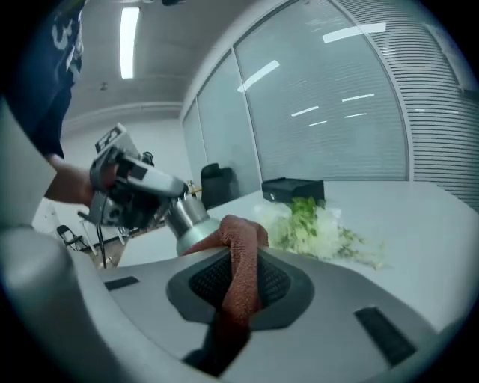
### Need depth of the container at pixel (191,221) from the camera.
roughly 12.7 cm

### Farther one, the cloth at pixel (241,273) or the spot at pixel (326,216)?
the spot at pixel (326,216)

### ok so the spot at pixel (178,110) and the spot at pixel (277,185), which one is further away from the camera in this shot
the spot at pixel (178,110)

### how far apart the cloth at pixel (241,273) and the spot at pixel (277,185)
roughly 43.0 cm

